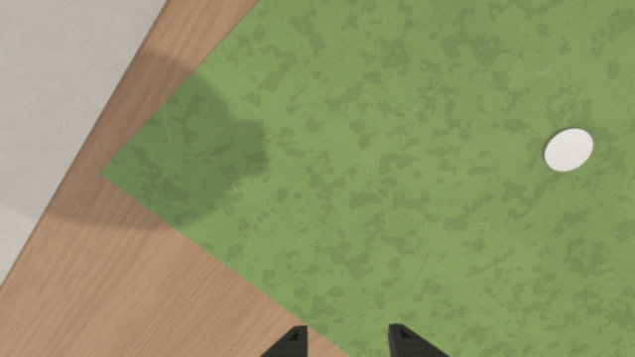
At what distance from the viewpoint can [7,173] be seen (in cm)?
113.7

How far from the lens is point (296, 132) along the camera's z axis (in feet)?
0.757

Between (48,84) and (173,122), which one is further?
(48,84)

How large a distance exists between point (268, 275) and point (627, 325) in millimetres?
224

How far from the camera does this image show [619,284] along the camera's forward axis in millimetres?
283

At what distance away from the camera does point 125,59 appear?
1020 millimetres

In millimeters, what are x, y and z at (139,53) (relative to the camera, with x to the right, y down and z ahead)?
(-78, -55, 212)

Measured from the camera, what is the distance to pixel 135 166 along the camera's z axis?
9.31 inches

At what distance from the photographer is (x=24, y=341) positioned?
0.955 feet

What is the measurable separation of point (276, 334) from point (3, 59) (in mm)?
1013

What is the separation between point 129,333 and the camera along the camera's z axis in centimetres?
29.1

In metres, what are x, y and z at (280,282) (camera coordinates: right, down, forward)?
(-0.021, 0.059, 0.274)

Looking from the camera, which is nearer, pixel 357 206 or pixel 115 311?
pixel 357 206

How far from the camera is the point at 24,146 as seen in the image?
1106mm

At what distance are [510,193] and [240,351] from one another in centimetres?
18.5

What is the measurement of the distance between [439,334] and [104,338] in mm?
203

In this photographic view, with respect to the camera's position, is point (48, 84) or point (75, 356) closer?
point (75, 356)
